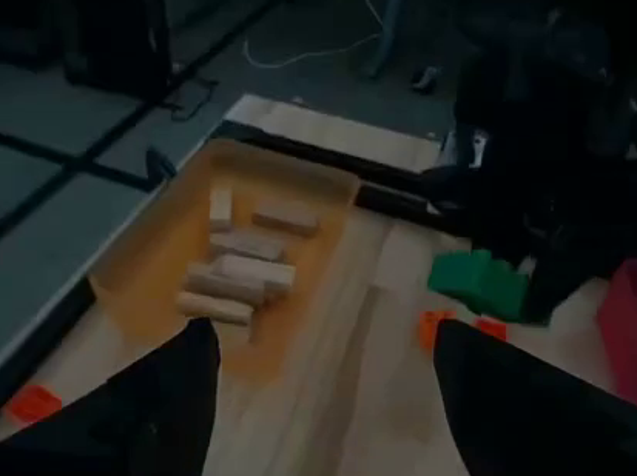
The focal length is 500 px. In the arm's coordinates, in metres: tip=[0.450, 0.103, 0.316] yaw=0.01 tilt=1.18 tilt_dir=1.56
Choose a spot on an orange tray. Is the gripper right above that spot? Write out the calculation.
Orange tray: at (138, 271)
Going straight down, the gripper lands: below the picture
Offset right in the picture ≈ -0.149 m
Offset up in the picture ≈ 0.303 m
Picture right, in the arm's axes = (cos(yaw), sin(yaw)) = (cos(0.01), sin(0.01)) = (1.000, 0.010)
Picture up, in the arm's axes = (-sin(yaw), cos(yaw)) = (-0.010, 1.000)
Move = offset right · picture right + offset up · picture up = -0.149 · (1.000, 0.010) + 0.303 · (-0.010, 1.000) = (-0.152, 0.302) m
Target = tip + move = (0.450, 0.103) + (-0.152, 0.302) = (0.298, 0.405) m
Distance to move = √((-0.152)² + 0.302²) = 0.338 m
Lined up (within 0.02 m)? 0.338 ≥ 0.02, so no
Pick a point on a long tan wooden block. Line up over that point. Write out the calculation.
Long tan wooden block: at (233, 265)
Going straight down, the gripper lands: below the picture
Offset right in the picture ≈ -0.050 m
Offset up in the picture ≈ 0.293 m
Picture right, in the arm's axes = (cos(yaw), sin(yaw)) = (cos(0.01), sin(0.01)) = (1.000, 0.010)
Picture up, in the arm's axes = (-sin(yaw), cos(yaw)) = (-0.010, 1.000)
Move = offset right · picture right + offset up · picture up = -0.050 · (1.000, 0.010) + 0.293 · (-0.010, 1.000) = (-0.053, 0.292) m
Target = tip + move = (0.450, 0.103) + (-0.053, 0.292) = (0.397, 0.395) m
Distance to move = √((-0.053)² + 0.292²) = 0.297 m
Lined up before moving (within 0.02 m)? 0.297 ≥ 0.02, so no
